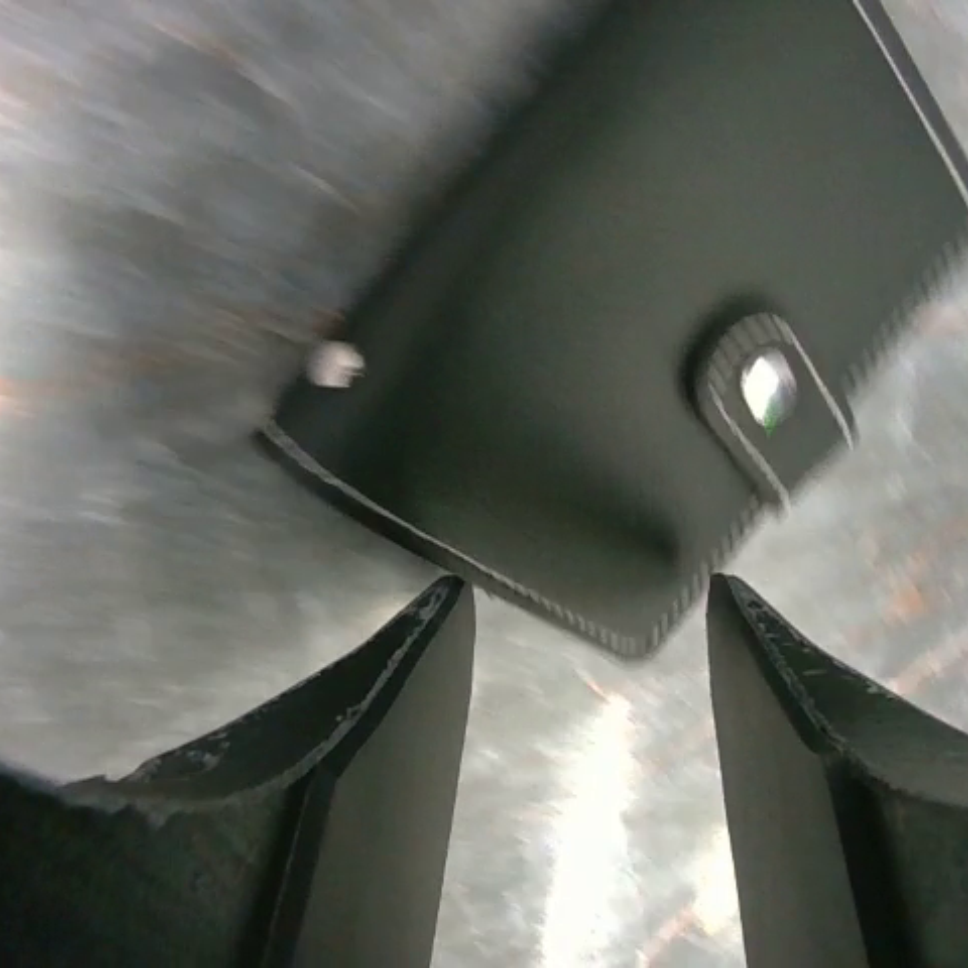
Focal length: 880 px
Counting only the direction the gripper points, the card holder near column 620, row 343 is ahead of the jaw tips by 2.4 cm.
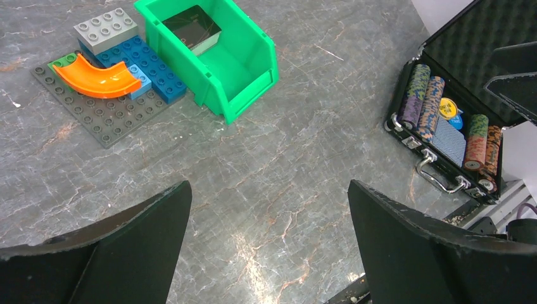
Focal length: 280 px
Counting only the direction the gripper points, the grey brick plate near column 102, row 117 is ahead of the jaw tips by 17.0 cm.
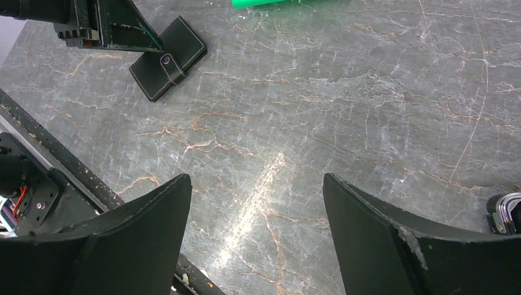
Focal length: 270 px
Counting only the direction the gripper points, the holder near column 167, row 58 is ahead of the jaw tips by 22.9 cm.
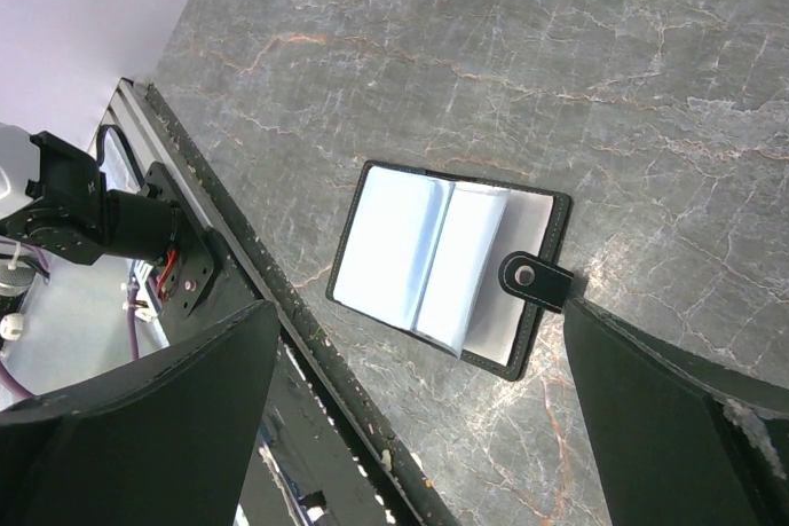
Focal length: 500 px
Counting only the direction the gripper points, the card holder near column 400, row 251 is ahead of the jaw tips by 11.9 cm.
